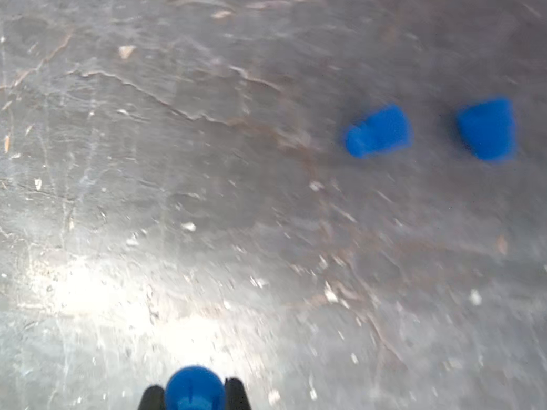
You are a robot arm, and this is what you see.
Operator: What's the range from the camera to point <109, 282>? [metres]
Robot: 0.152 m
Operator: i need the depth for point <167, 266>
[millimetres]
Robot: 157 mm
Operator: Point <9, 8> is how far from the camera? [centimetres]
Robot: 12.8 cm
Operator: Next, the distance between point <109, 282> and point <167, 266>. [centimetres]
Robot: 2.9 cm
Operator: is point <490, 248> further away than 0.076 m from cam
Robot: Yes
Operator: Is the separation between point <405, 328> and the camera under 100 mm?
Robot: No
